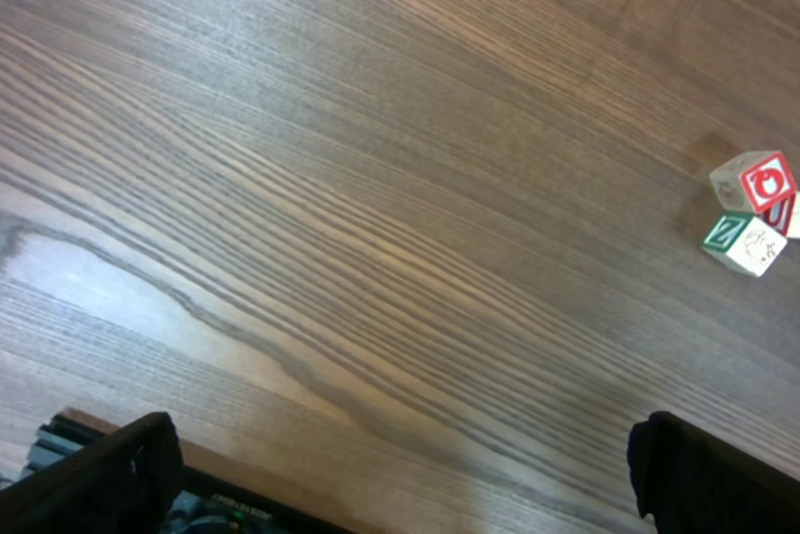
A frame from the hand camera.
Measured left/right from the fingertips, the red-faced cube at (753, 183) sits 21.5 centimetres right.
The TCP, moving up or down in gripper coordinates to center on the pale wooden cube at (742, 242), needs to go 4.9 centimetres down.
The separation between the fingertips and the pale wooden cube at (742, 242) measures 30.5 centimetres.
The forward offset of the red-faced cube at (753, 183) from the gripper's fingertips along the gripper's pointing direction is 22.4 centimetres.
